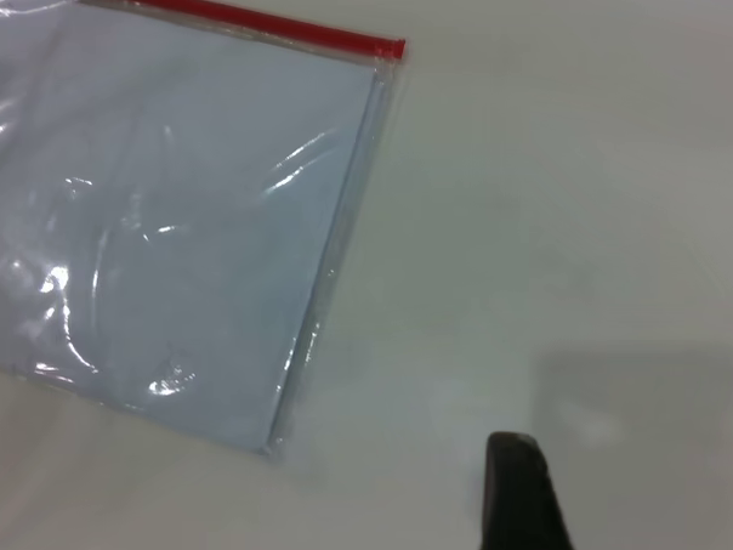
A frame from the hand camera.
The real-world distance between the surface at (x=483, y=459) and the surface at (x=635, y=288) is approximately 11.8 centimetres.
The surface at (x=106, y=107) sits 44.7 centimetres from the camera.
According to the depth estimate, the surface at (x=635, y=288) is 38.3 centimetres from the camera.
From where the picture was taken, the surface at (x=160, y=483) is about 40.7 centimetres away.
